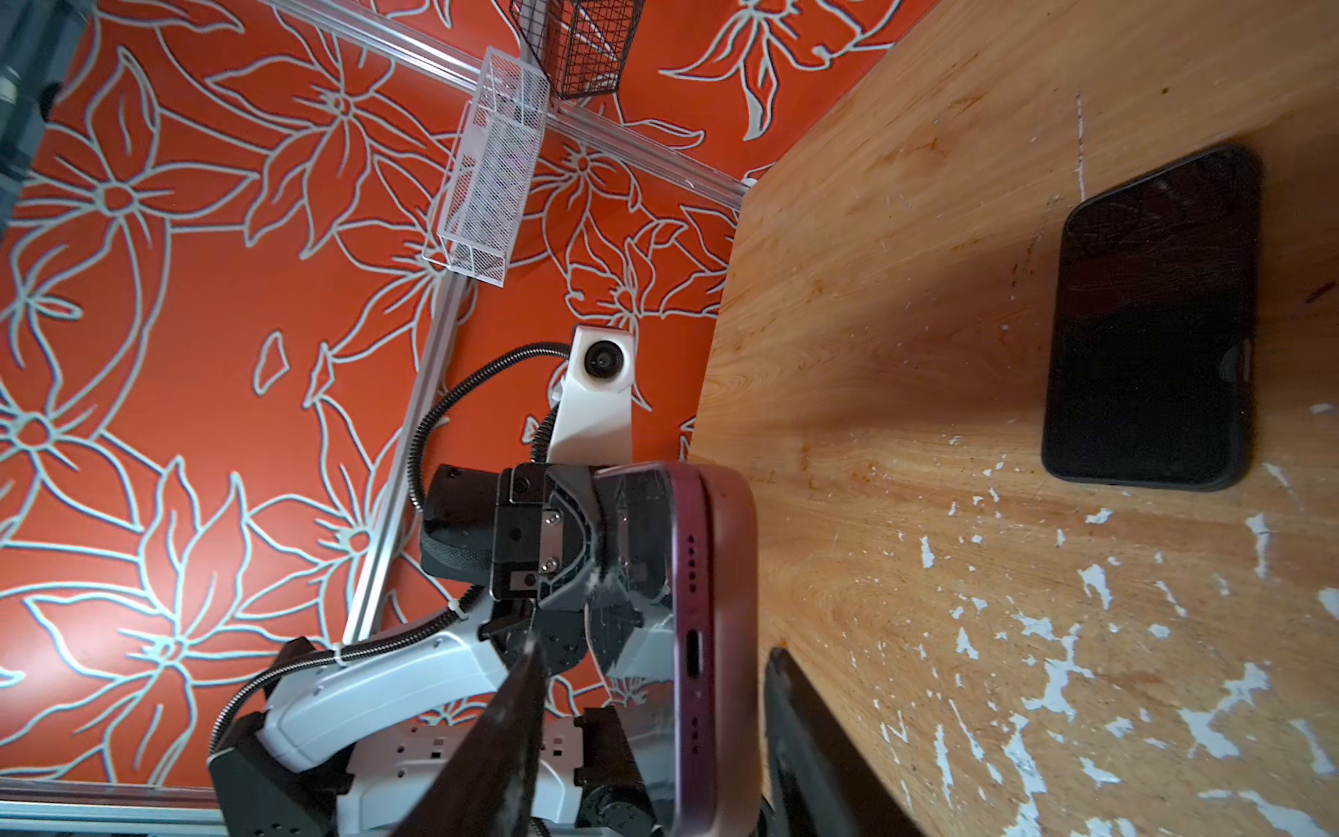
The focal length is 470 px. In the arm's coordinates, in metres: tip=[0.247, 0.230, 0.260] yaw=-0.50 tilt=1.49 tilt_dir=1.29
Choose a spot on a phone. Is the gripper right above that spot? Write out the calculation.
Phone: at (1160, 242)
Where the gripper would land: (671, 677)
Gap right in the picture ≈ 0.099 m
Gap up in the picture ≈ 0.184 m
Picture right, in the arm's axes = (cos(yaw), sin(yaw)) = (cos(-0.50), sin(-0.50)) = (0.878, -0.479)
Picture up, in the arm's axes = (-sin(yaw), cos(yaw)) = (0.479, 0.878)
Move = gap right * picture right + gap up * picture up = 0.099 * (0.878, -0.479) + 0.184 * (0.479, 0.878) = (0.175, 0.114) m
Target = tip + move = (0.247, 0.230) + (0.175, 0.114) = (0.422, 0.344) m
Distance to move = sqrt(0.175^2 + 0.114^2) = 0.209 m
Lined up (within 0.02 m)? 0.209 >= 0.02, so no
